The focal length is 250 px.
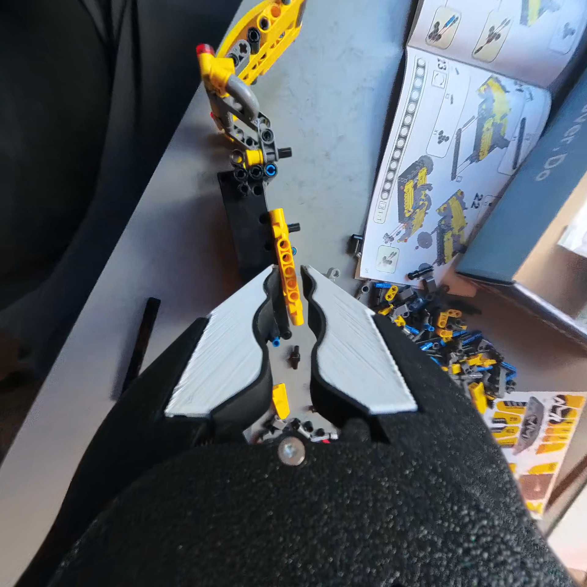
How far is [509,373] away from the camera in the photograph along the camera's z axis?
270mm

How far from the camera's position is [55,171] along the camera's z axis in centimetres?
21.9

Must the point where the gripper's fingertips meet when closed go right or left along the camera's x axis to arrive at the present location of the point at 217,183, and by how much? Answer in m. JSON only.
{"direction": "left", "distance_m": 0.061}

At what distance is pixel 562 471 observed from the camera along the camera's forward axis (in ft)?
1.039

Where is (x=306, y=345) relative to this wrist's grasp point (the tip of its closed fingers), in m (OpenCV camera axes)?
(0.013, 0.064, 0.086)

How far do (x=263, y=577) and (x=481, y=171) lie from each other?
285 millimetres

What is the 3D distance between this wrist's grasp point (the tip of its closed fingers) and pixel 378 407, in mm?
101

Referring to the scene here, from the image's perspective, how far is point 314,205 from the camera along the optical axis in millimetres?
211

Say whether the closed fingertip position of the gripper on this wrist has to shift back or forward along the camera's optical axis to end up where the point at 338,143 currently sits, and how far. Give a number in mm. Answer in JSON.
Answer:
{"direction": "forward", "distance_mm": 50}

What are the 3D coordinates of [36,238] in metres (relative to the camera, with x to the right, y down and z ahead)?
(-0.246, -0.053, 0.236)

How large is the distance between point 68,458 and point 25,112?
0.300m

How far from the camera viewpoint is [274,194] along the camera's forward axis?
0.675 ft

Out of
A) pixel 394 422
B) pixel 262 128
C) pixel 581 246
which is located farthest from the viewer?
pixel 581 246

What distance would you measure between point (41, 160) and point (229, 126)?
7.52 inches

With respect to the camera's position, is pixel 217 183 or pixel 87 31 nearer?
pixel 217 183

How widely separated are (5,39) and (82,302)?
0.221 meters

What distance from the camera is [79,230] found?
26.1cm

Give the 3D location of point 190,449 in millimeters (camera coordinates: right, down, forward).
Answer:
(-23, 35, 55)

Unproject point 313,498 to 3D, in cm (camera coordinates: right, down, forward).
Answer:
(0.4, 3.7, 4.5)

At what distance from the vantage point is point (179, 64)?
0.785 ft

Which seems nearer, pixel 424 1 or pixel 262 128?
pixel 262 128

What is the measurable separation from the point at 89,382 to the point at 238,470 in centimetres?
24.9

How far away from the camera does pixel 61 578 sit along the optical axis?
37mm

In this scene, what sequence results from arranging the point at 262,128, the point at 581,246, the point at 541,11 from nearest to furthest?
the point at 262,128, the point at 581,246, the point at 541,11

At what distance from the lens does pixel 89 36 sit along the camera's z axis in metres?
0.223

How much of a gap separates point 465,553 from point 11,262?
1.201 feet

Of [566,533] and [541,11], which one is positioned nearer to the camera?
[541,11]
